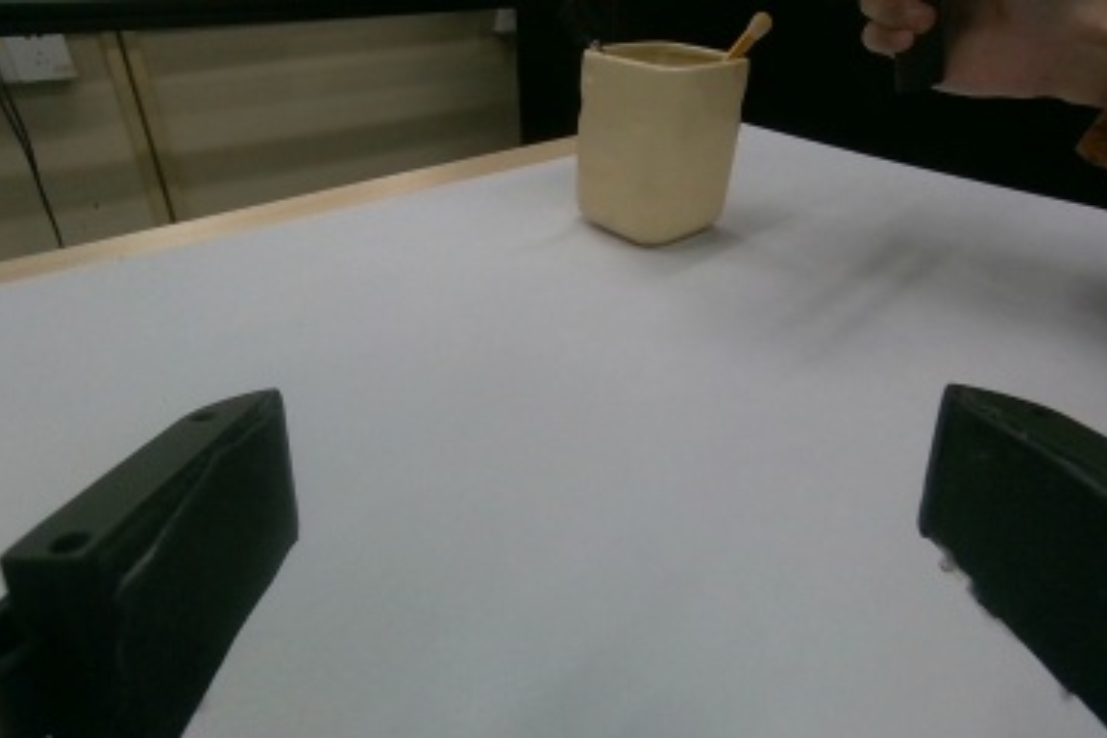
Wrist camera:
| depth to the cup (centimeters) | 37.6 |
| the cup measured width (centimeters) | 9.7 |
